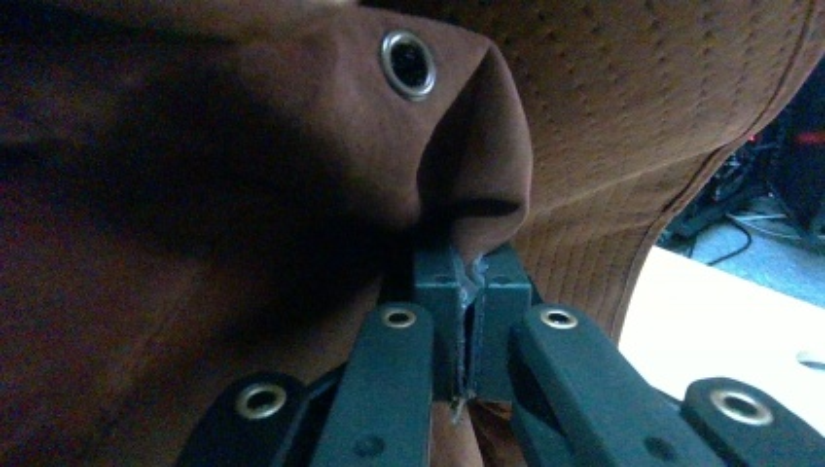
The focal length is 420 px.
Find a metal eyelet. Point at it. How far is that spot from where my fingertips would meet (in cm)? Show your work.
Where the fingertips would meet: at (445, 257), depth: about 11.2 cm
Metal eyelet: at (407, 63), depth: about 7.8 cm
Ahead = object depth - fingertip depth = 7.8 - 11.2 = -3.4 cm
Right of the fingertips: about -1.0 cm
Down from the fingertips: about -3.8 cm
Total distance = sqrt(ahead^2 + right^2 + down^2) = sqrt((-3.4)^2 + (-1.0)^2 + (-3.8)^2) = 5.2 cm
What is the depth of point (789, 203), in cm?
164.8
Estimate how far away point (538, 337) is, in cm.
6.8
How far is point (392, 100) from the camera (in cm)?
7.6
